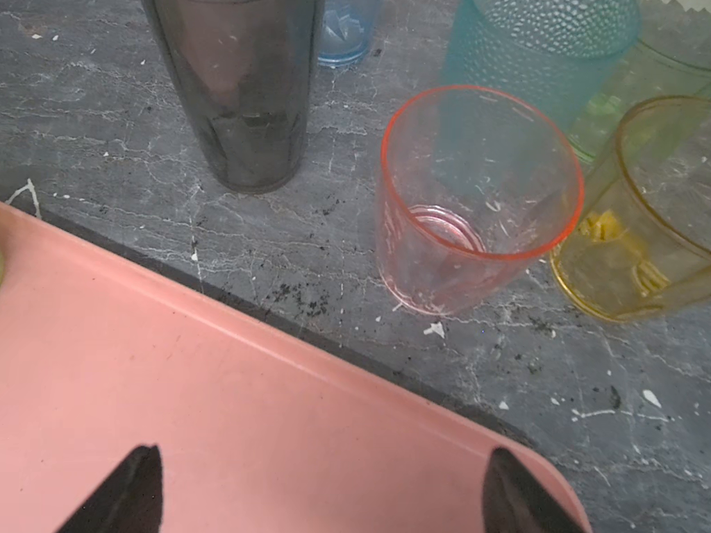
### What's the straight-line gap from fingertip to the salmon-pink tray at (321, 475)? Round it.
5in

